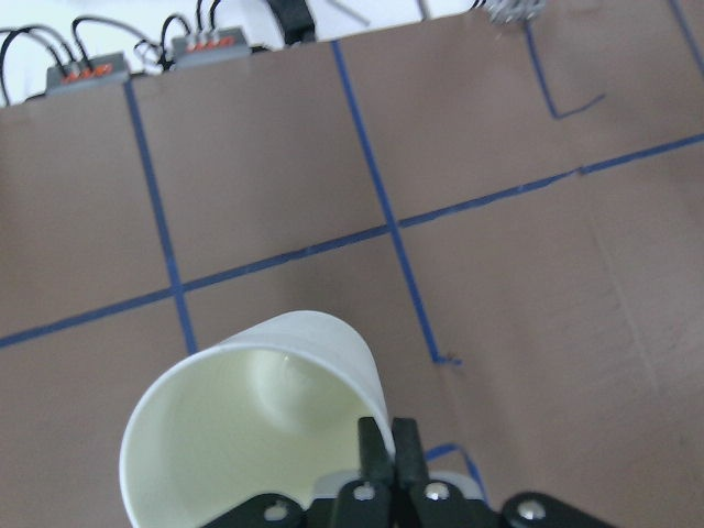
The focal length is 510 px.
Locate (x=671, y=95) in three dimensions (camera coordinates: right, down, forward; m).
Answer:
(0.411, -0.220, 0.661)

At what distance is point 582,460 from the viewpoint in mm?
540

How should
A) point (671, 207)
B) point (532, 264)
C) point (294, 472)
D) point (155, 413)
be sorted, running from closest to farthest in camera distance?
point (155, 413) → point (294, 472) → point (532, 264) → point (671, 207)

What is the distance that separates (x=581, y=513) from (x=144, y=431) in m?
0.131

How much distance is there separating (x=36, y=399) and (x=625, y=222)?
0.670 m

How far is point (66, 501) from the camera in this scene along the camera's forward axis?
470 mm

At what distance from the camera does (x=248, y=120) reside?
58.5 centimetres

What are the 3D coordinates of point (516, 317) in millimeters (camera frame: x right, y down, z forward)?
(178, 60, 567)

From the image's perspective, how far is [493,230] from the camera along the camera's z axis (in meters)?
0.589

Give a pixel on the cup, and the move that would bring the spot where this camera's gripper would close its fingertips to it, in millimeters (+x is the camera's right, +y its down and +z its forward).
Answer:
[253, 429], offset (-54, 10, 50)

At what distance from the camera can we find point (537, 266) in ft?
1.921

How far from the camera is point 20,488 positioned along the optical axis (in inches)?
18.36

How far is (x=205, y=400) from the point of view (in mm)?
197

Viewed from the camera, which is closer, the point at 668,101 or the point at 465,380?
the point at 465,380

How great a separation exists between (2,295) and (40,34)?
1.292 feet

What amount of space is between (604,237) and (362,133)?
0.314 meters

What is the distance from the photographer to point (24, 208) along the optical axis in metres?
0.527

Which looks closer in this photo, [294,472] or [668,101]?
[294,472]
